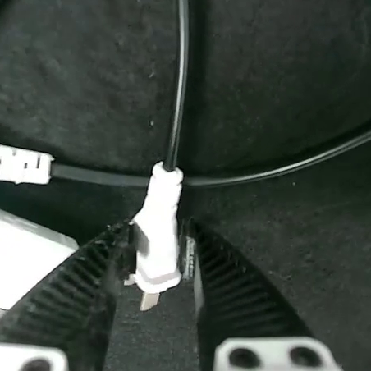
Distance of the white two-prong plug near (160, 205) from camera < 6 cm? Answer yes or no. No.
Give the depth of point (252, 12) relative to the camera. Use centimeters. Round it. I'd say 10 cm.
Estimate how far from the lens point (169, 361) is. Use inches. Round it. It's 7 in away.
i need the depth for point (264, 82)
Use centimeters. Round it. It's 11 cm away.
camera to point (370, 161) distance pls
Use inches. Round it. About 5 in from the camera.
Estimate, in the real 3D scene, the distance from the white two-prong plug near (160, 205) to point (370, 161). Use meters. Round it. About 0.07 m, straight-line.
